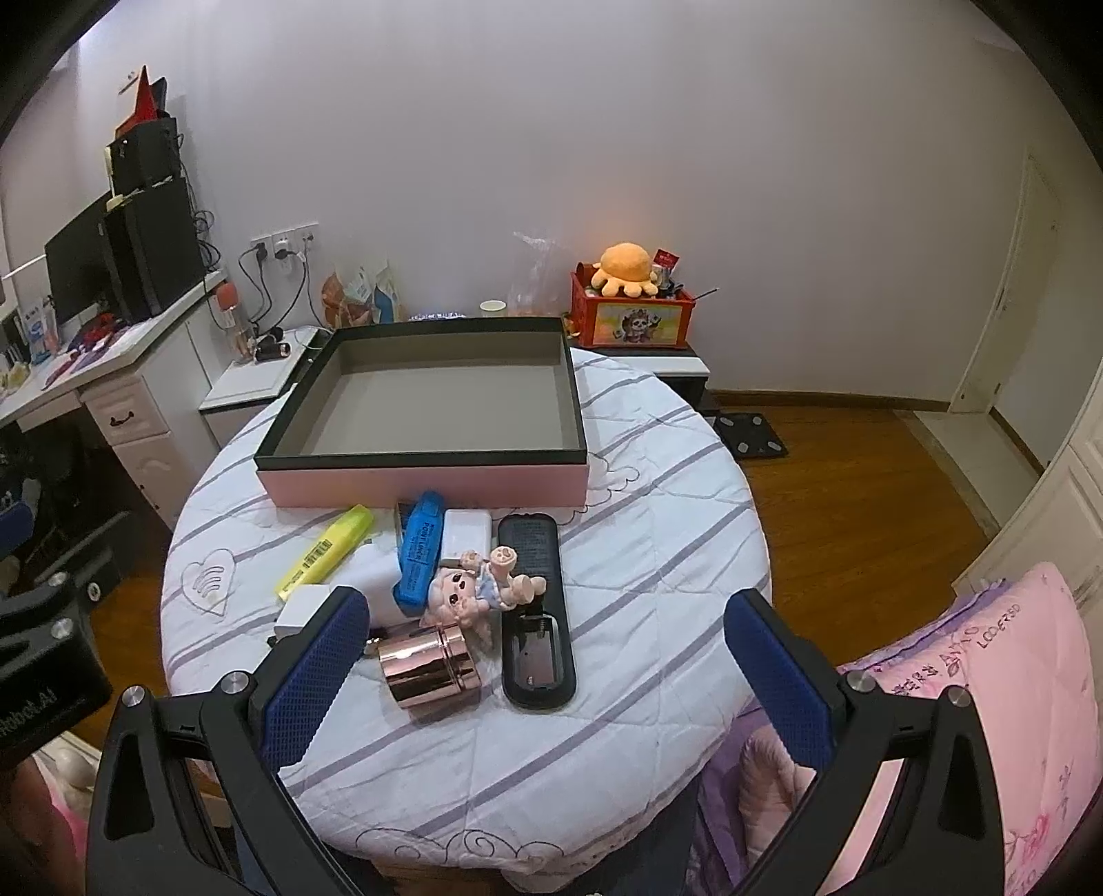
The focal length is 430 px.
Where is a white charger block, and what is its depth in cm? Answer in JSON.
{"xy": [465, 527], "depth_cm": 31.4}
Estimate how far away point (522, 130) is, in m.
0.89
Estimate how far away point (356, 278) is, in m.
1.11
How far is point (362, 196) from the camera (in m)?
0.96
